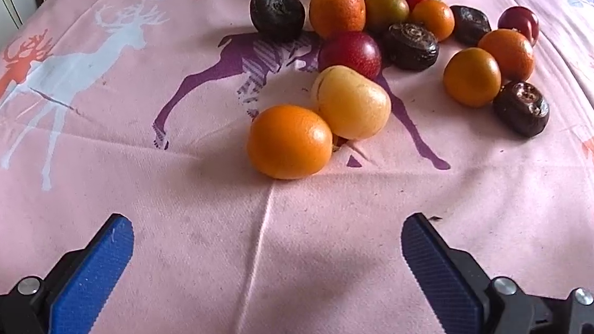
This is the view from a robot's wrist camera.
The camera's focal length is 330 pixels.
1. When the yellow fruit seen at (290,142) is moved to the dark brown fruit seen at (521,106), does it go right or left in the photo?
right
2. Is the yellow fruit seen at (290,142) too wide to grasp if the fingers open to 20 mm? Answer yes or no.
yes
